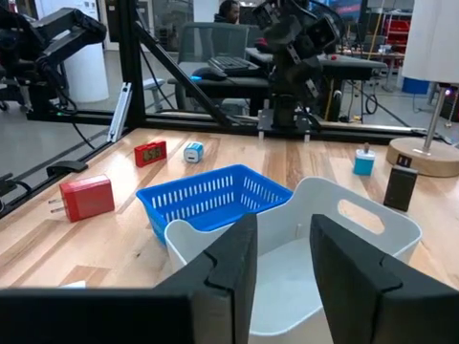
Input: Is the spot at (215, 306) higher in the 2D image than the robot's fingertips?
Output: No.
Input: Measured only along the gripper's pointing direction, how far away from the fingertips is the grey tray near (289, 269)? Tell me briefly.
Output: Approx. 17.8 cm.
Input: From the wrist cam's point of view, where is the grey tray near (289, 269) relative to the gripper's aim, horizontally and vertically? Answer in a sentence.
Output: The move is 2.5 cm to the right and 15.7 cm down.
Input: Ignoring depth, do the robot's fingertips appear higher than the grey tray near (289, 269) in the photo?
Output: Yes.
